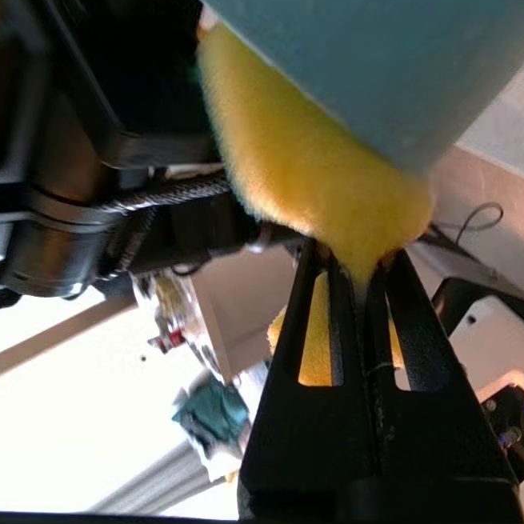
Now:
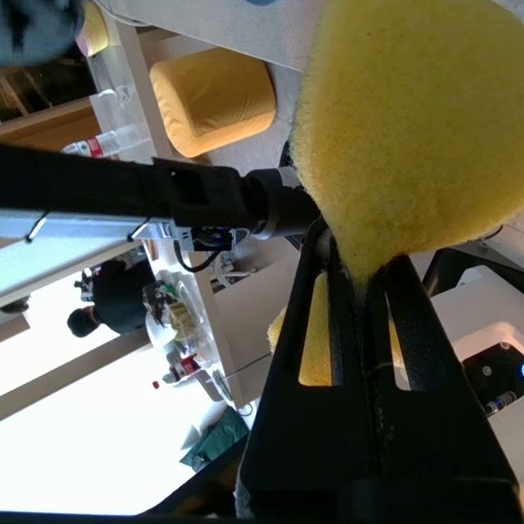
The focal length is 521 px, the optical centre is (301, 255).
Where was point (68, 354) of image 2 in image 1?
[56, 318]
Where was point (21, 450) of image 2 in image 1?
[10, 411]
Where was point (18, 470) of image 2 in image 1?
[7, 430]
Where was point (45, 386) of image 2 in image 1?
[32, 348]
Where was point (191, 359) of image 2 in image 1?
[179, 333]
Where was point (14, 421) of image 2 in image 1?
[2, 383]
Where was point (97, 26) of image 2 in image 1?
out of view
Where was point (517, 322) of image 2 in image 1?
out of view
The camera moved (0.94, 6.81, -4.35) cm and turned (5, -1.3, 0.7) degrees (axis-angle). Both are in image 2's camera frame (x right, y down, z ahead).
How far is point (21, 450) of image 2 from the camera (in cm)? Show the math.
Same point in image 1: (10, 411)
Lens distortion: small
Without the rotation = (10, 411) rotated by (-5, 1.3, -0.7) degrees = (19, 463)
Disparity in y = 463 − 450 = 13 px
Pixels from centre = 463 − 255 = 208 px
Depth = (focal length × move down − pixels from centre × move ahead) ÷ disparity = (521 × 6.81 − 208 × (-4.35)) ÷ 13 = (3548.01 − (-904.8)) ÷ 13 = 4452.81 ÷ 13 = 342.5 cm
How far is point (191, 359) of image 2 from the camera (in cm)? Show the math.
Same point in image 1: (179, 333)
Lens distortion: small
Without the rotation = (179, 333) rotated by (-5, 1.3, -0.7) degrees = (191, 381)
Disparity in y = 381 − 359 = 22 px
Pixels from centre = 381 − 255 = 126 px
Depth = (focal length × move down − pixels from centre × move ahead) ÷ disparity = (521 × 6.81 − 126 × (-4.35)) ÷ 22 = (3548.01 − (-548.1)) ÷ 22 = 4096.11 ÷ 22 = 186.2 cm
